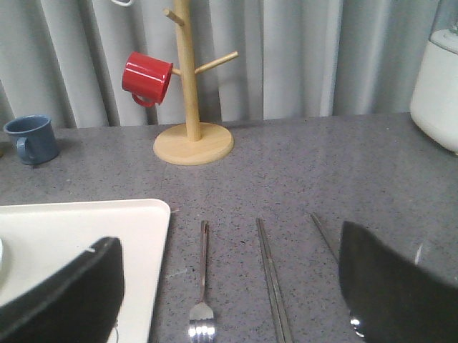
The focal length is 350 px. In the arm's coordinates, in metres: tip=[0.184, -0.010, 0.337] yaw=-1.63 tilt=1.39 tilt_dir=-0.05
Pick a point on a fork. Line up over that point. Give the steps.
Fork: at (202, 331)
Spot straight below the gripper: below the picture
Offset right in the picture: about -0.048 m
Offset up in the picture: about 0.127 m
Picture right, in the arm's axes = (cos(yaw), sin(yaw)) = (cos(-1.63), sin(-1.63)) = (-0.059, -0.998)
Picture up, in the arm's axes = (-sin(yaw), cos(yaw)) = (0.998, -0.059)
Move = offset right * picture right + offset up * picture up = -0.048 * (-0.059, -0.998) + 0.127 * (0.998, -0.059) = (0.130, 0.040) m
New position = tip + move = (0.184, -0.010) + (0.130, 0.040) = (0.314, 0.030) m
Distance to move = sqrt(0.130^2 + 0.040^2) = 0.136 m
Lined up before the move (within 0.02 m)? 0.136 >= 0.02, so no
